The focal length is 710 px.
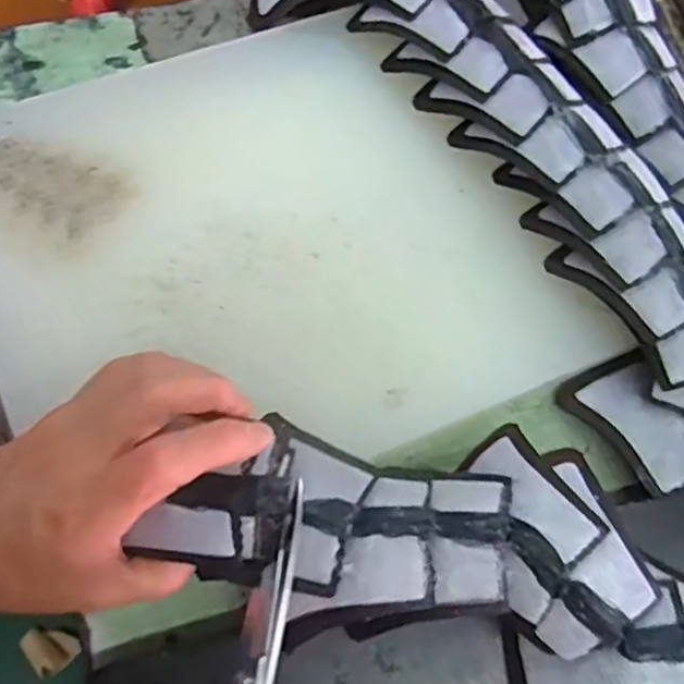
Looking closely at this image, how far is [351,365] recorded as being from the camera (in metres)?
0.36

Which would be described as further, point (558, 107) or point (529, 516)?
point (558, 107)

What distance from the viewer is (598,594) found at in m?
0.27

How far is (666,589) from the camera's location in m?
0.28

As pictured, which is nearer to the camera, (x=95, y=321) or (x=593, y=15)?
(x=95, y=321)

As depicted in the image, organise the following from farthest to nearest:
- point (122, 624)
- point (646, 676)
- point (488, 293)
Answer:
1. point (488, 293)
2. point (122, 624)
3. point (646, 676)

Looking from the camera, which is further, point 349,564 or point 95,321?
point 95,321

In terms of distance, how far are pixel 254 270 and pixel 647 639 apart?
0.25 m

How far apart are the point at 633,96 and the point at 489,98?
0.300 ft

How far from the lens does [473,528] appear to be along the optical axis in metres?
0.28

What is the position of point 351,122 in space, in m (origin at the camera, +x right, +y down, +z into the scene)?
(0.006, -0.124, 0.403)

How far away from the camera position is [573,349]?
36.3cm

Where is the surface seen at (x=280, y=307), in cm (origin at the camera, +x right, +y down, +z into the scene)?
(-3.1, -1.7, 36.6)

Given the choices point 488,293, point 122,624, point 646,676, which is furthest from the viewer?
point 488,293

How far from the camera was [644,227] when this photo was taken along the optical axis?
0.34 m

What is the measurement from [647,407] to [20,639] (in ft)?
3.20

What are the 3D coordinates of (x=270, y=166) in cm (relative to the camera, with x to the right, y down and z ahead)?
(-3.8, -9.6, 39.1)

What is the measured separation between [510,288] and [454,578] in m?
0.16

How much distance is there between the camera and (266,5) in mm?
422

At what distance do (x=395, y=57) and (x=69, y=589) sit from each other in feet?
1.05

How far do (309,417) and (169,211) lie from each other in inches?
5.18

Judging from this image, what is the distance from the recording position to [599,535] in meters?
0.28

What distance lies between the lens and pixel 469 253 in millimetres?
380
